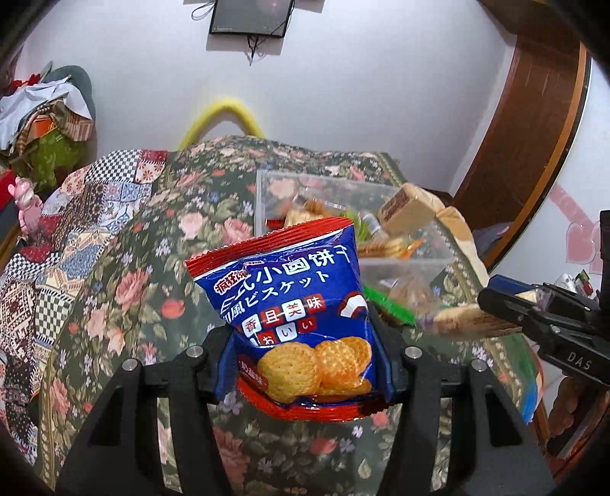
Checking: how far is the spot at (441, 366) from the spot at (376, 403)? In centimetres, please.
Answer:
3.3cm
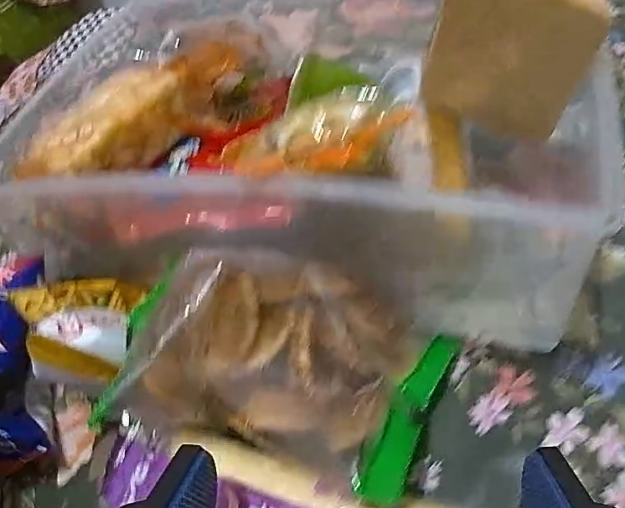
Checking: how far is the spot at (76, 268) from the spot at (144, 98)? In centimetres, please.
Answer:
8.5cm
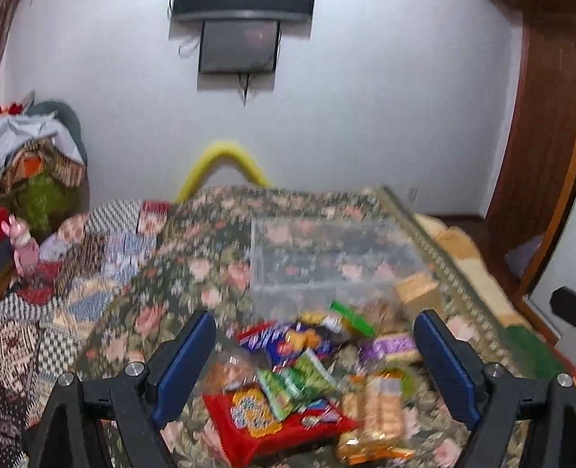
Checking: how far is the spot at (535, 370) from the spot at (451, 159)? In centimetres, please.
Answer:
188.6cm
